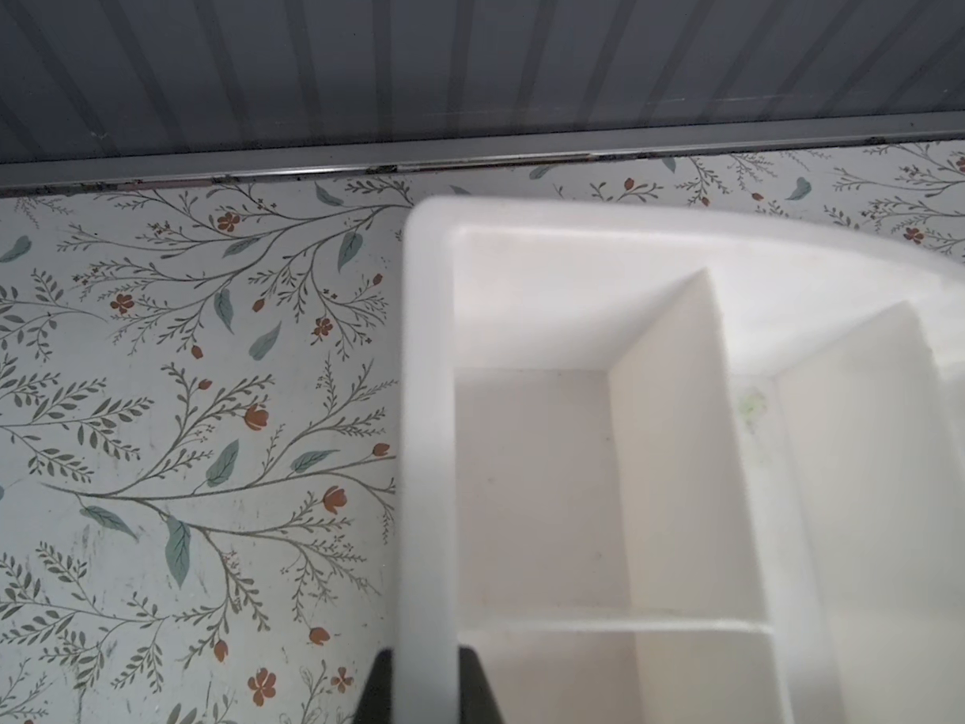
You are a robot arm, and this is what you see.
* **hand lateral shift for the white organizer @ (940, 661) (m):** right 0.136
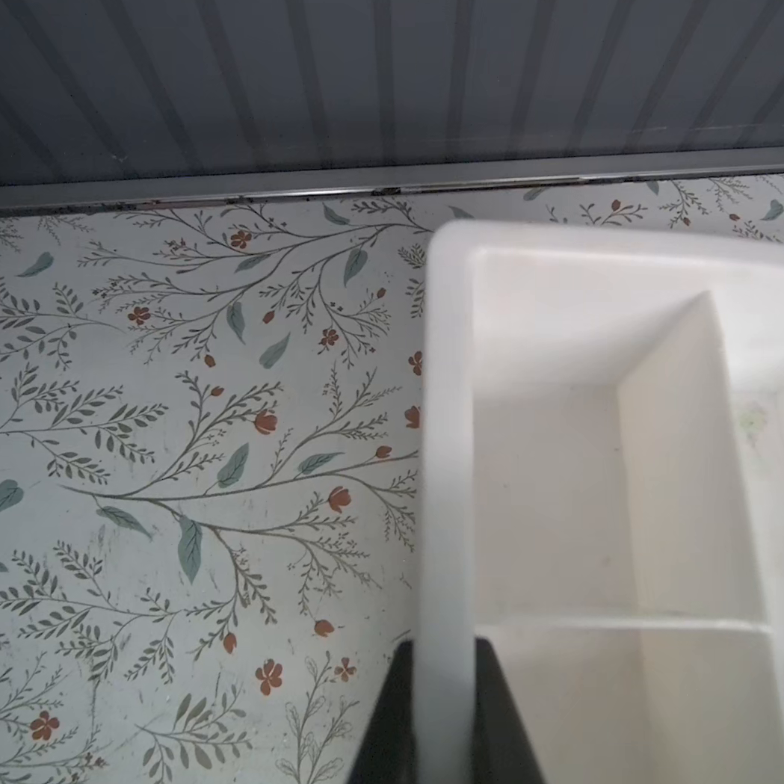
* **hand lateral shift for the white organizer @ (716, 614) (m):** right 0.072
